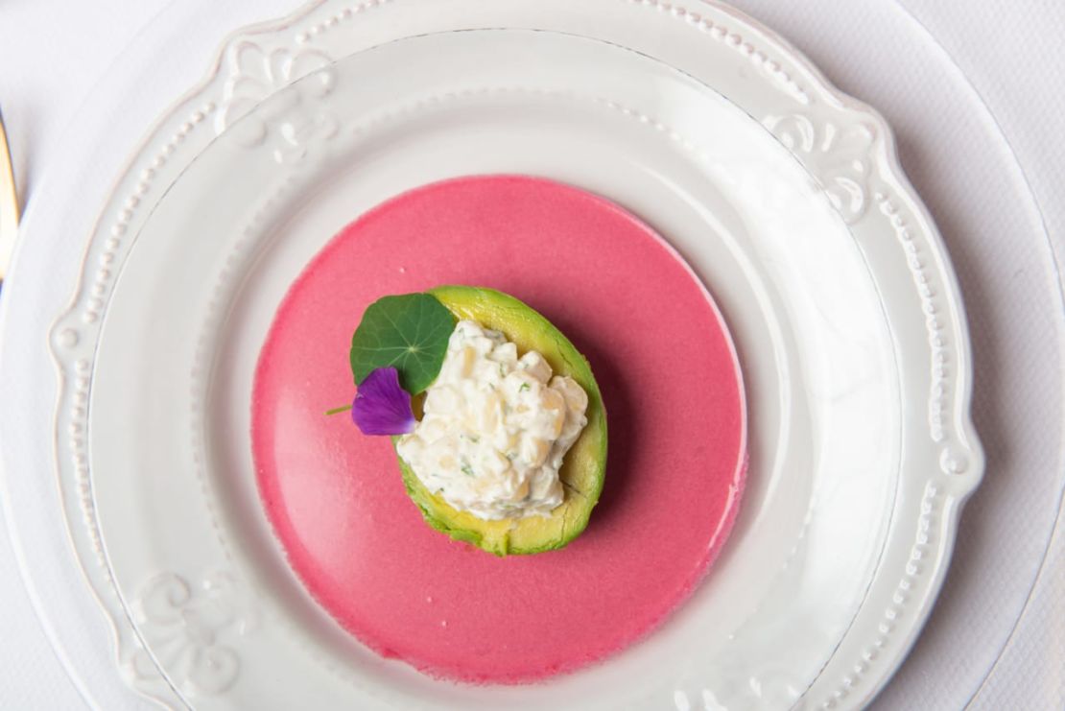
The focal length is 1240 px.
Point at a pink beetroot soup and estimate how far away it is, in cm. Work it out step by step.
Location: (645, 427)
Edge pixels: (414, 665), (598, 197)
Apparent span = sqrt((598 - 414)^2 + (665 - 197)^2) = 503 px
True span ≈ 15.5 cm
Distance = focal length * true span / apparent span = 1240 * 15.5 / 503 = 38.2 cm
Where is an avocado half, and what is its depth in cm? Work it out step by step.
Location: (575, 461)
Edge pixels: (520, 301), (529, 553)
Apparent span = sqrt((529 - 520)^2 + (553 - 301)^2) = 252 px
True span ≈ 7.3 cm
Distance = focal length * true span / apparent span = 1240 * 7.3 / 252 = 35.9 cm
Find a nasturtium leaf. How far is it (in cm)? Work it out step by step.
Location: (403, 340)
Edge pixels: (351, 364), (454, 317)
Apparent span = sqrt((454 - 351)^2 + (364 - 317)^2) = 113 px
True span ≈ 3.3 cm
Distance = focal length * true span / apparent span = 1240 * 3.3 / 113 = 36.2 cm
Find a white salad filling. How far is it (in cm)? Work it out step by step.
Location: (494, 429)
Edge pixels: (494, 518), (496, 331)
Apparent span = sqrt((496 - 494)^2 + (518 - 331)^2) = 187 px
True span ≈ 5.2 cm
Distance = focal length * true span / apparent span = 1240 * 5.2 / 187 = 34.5 cm
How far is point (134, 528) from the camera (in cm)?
37.4
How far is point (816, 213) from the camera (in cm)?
36.6
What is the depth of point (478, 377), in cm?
34.2
